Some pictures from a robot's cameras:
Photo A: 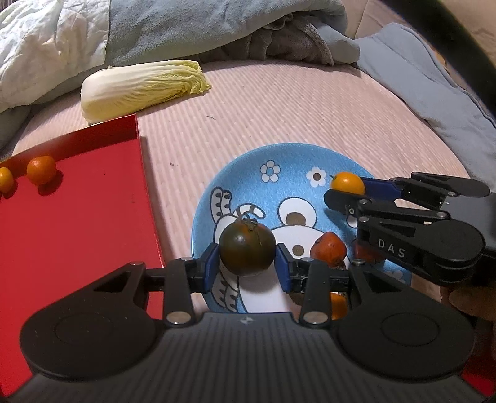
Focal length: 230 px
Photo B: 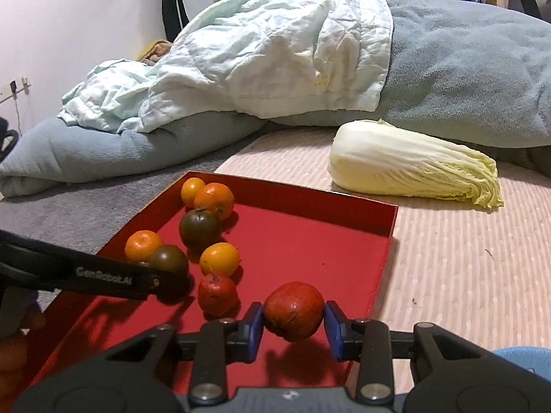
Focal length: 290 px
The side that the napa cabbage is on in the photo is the right.
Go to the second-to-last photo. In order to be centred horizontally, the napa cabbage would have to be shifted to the right.
